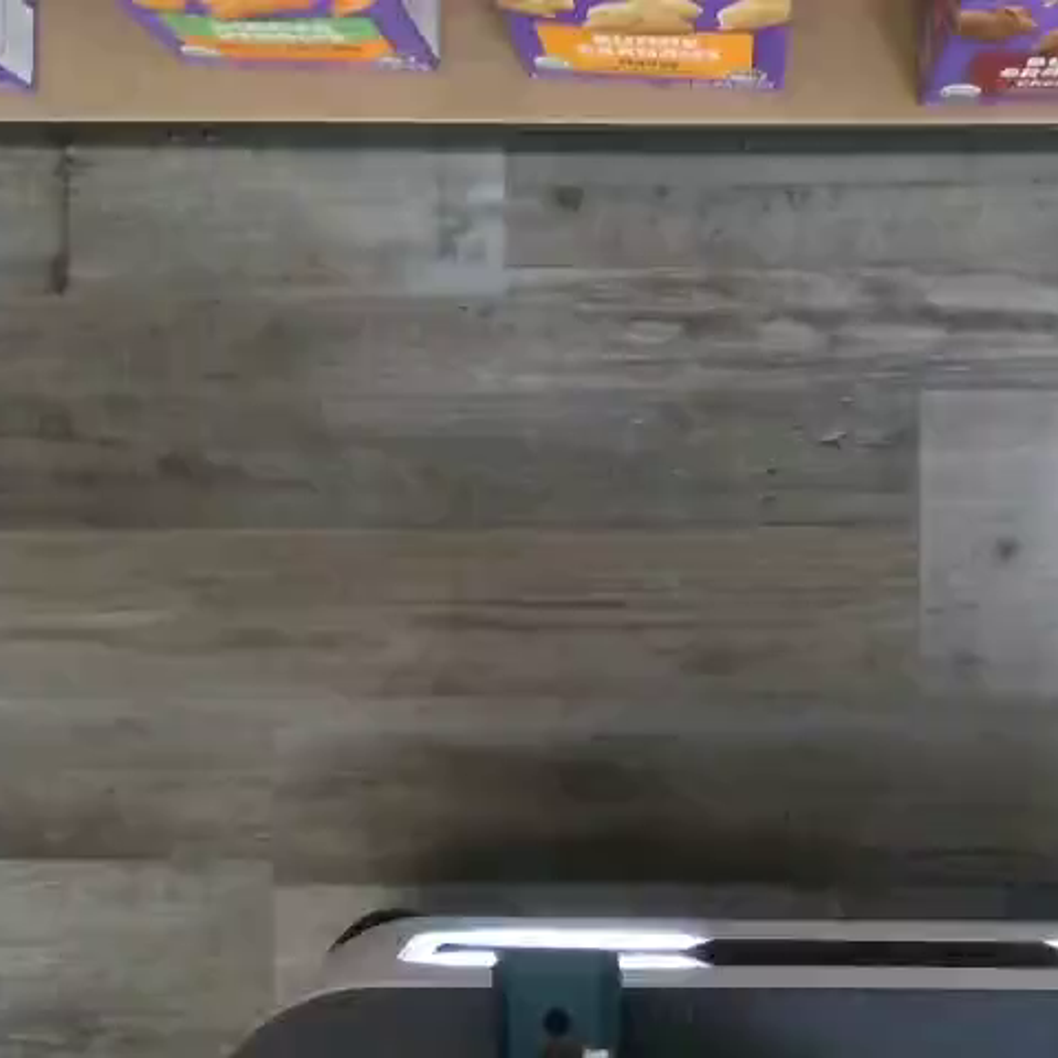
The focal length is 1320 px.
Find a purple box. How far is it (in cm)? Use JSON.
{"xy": [675, 42], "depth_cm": 65.3}
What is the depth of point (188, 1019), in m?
0.800
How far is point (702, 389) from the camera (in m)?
0.791
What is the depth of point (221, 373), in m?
0.798
